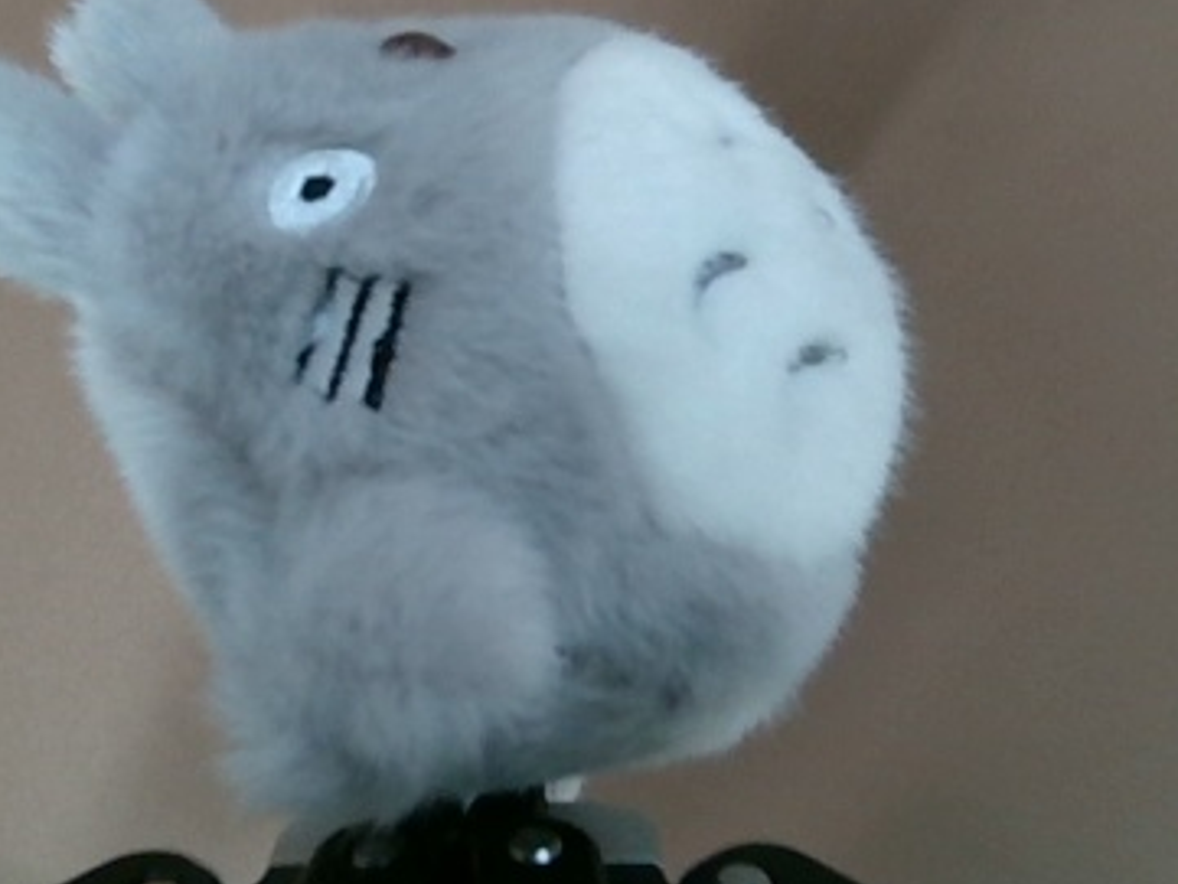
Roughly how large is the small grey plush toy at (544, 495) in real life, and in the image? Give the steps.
Real span ≈ 8.8 cm
Edges: (276, 30), (693, 753)
Span in the image = sqrt((693 - 276)^2 + (753 - 30)^2) = 835 px
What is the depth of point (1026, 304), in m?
0.249
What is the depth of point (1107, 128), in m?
0.232
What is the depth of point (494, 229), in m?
0.122
